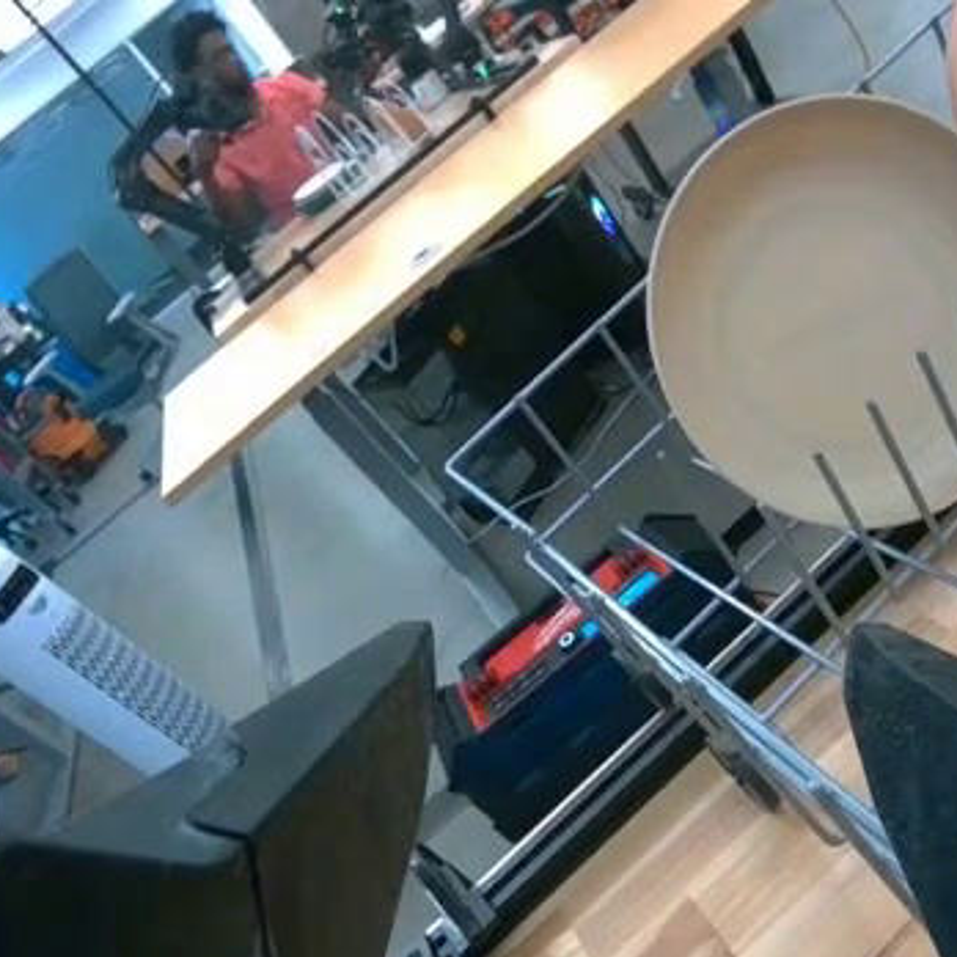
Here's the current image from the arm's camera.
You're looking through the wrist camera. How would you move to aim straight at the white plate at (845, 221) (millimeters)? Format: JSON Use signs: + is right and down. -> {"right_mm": 118, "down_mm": -38}
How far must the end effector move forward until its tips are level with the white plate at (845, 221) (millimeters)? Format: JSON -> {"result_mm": 331}
